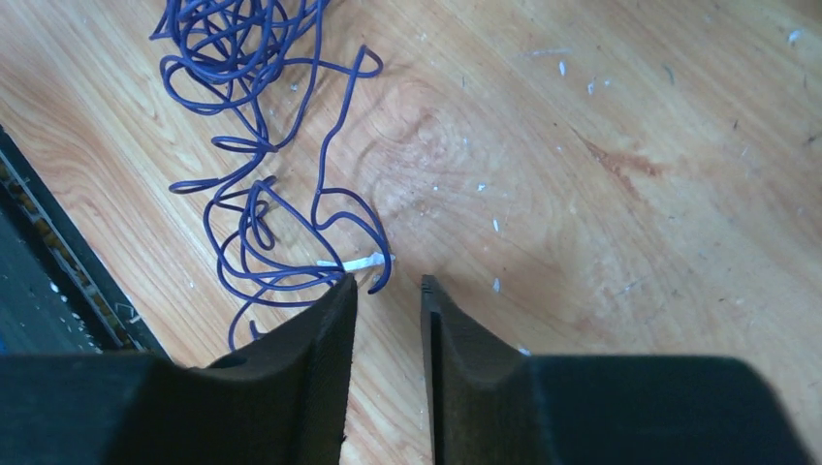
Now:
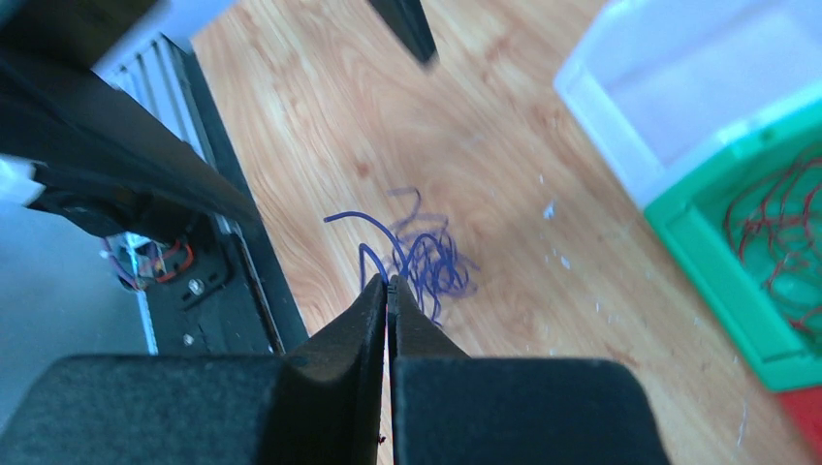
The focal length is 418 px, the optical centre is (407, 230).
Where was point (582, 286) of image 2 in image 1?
[524, 30]
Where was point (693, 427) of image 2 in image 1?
[785, 271]
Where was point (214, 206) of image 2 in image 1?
moved
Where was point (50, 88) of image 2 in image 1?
moved
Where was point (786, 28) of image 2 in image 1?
out of view
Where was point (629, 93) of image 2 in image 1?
out of view
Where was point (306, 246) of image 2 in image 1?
[43, 104]
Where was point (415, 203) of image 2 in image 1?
out of view
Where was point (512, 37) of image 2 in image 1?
out of view
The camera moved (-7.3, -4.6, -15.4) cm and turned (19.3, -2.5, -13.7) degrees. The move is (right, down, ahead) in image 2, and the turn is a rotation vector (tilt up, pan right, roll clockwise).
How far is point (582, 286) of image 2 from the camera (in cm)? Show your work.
Match in image 1: (524, 30)
Lens distortion: small
With the camera's turn undone = (524, 30) rotated by (-19.3, 2.5, 13.7) degrees = (558, 213)
Disparity in y = 213 - 286 = -73 px
Pixels from centre = 213 - 230 = -17 px
Depth = (focal length * move down - pixels from centre * move ahead) / disparity = (418 * (-4.6) - (-17) * (-15.4)) / (-73) = (-1922.8 - 261.8) / (-73) = -2184.6 / (-73) = 29.9 cm
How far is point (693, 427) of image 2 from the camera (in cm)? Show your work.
Match in image 1: (785, 271)
Lens distortion: small
With the camera's turn undone = (785, 271) rotated by (-19.3, 2.5, 13.7) degrees = (835, 542)
Disparity in x = 835 - 693 = 142 px
Pixels from centre = 835 - 407 = 428 px
Depth = (focal length * move right - pixels from centre * move ahead) / disparity = (418 * (-7.3) - 428 * (-15.4)) / 142 = (-3051.4 - (-6591.2)) / 142 = 3539.8 / 142 = 24.9 cm
